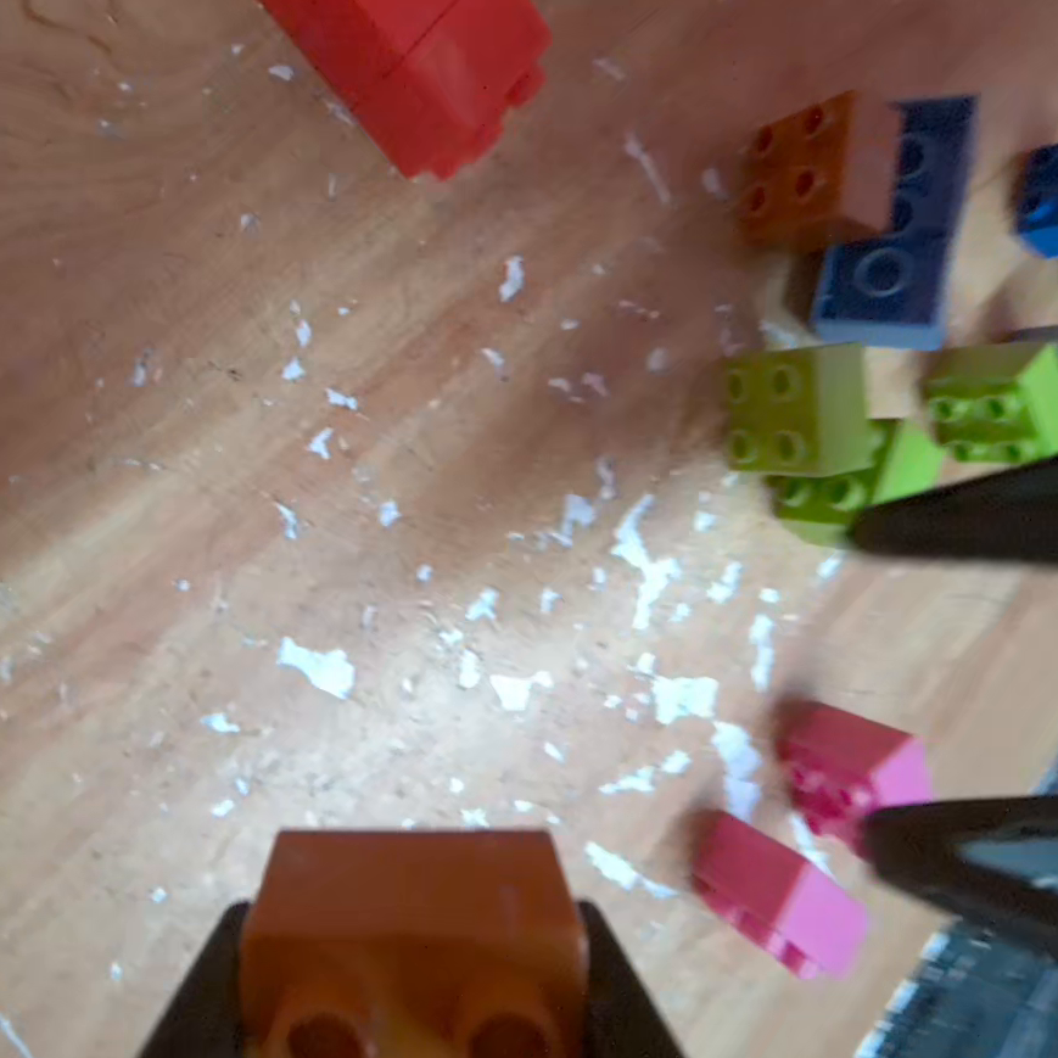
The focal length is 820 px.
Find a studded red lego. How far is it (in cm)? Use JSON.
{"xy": [855, 765], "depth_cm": 23.3}
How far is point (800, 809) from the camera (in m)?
0.257
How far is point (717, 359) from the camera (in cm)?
23.7
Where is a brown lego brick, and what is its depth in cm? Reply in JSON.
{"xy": [416, 963], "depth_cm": 7.4}
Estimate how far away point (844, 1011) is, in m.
0.271
